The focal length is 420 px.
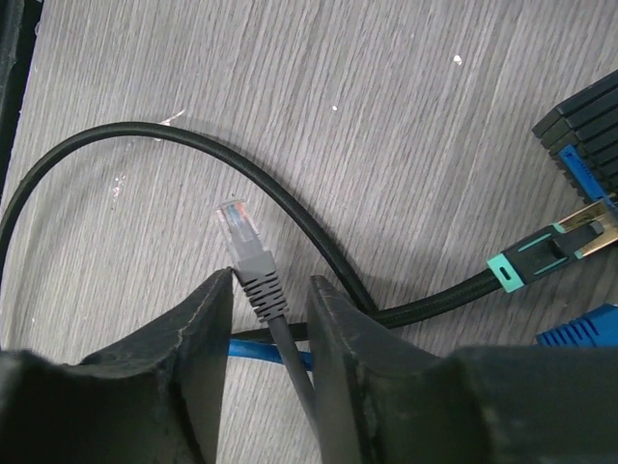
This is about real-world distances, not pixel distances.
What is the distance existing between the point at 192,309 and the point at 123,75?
149 millimetres

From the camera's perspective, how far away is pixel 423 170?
15.3 cm

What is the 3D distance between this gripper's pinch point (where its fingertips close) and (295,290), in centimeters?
2.3

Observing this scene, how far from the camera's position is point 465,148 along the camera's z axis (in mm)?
148

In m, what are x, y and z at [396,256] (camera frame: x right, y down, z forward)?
(0.031, 0.009, 0.156)

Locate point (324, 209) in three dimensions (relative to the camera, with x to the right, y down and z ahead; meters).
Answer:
(0.006, -0.009, 0.164)

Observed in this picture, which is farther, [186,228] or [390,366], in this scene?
[186,228]

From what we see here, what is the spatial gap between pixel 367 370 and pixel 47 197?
0.708 feet

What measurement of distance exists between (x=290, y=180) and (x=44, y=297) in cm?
15.3

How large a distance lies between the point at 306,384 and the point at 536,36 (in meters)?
0.136

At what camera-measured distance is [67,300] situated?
20.8 centimetres

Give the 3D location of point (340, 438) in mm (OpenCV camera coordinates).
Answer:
(6, 41, 83)

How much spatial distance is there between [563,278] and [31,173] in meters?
0.222

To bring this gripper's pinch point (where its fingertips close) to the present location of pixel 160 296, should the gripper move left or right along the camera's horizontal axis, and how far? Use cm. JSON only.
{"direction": "left", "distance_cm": 5.3}

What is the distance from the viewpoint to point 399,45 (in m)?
0.155

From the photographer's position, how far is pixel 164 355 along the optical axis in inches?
2.85

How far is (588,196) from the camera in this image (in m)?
0.126

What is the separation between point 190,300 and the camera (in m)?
0.111

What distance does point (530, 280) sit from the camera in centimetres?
12.5

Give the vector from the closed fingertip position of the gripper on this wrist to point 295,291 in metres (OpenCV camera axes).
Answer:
(0.010, 0.006, 0.019)

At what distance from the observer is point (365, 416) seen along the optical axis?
0.200 ft

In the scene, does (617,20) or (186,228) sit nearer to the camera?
(617,20)

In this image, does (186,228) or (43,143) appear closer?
(186,228)

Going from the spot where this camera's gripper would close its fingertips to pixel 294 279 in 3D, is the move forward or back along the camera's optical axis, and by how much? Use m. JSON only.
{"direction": "forward", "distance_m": 0.019}

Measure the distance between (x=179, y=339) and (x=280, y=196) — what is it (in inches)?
3.40

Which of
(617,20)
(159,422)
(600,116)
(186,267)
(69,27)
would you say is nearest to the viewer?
(159,422)

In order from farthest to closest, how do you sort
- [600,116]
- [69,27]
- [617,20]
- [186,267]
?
[69,27] → [186,267] → [617,20] → [600,116]
